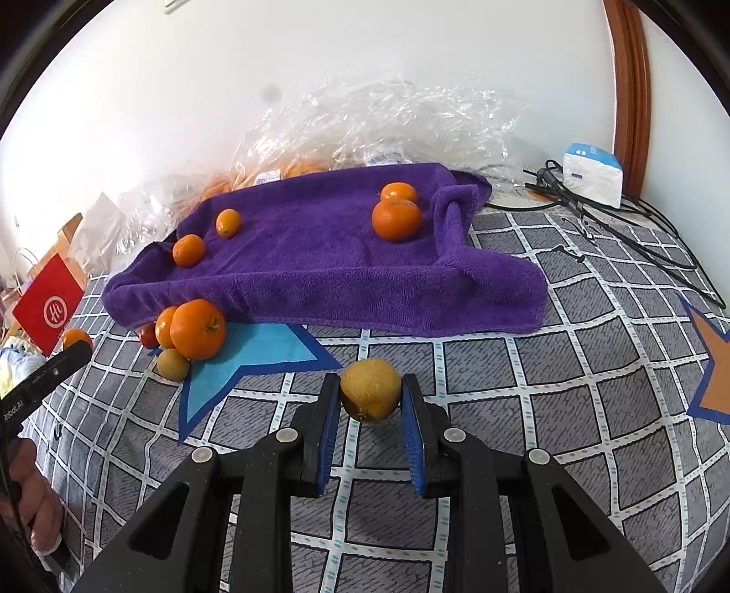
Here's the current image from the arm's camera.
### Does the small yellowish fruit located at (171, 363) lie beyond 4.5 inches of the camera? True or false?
true

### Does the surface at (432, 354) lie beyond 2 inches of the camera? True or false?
true

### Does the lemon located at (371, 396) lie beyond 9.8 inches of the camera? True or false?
false

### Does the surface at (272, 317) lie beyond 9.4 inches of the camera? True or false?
false

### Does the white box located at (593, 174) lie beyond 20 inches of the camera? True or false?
false

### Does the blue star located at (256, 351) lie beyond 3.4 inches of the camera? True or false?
true

